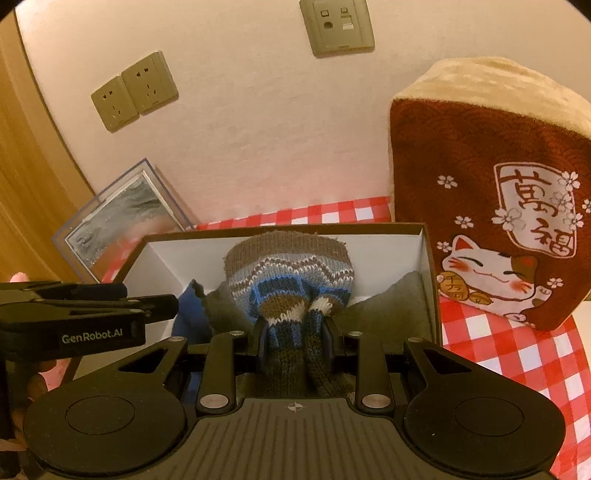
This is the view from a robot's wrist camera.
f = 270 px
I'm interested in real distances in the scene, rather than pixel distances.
Give an estimate of the distance between the spot at (308, 298) and the spot at (473, 242).
Answer:
That's roughly 17.7 centimetres.
Is the spot at (433, 108) nearer than 8 centimetres to the camera or not?
Answer:
No
Using depth, how far is the spot at (327, 213) from the spot at (466, 292)?
Answer:
Somewhere around 25.7 centimetres.
Depth order question: does the spot at (308, 298) come after the spot at (346, 34) going away from the camera?
Answer:
No
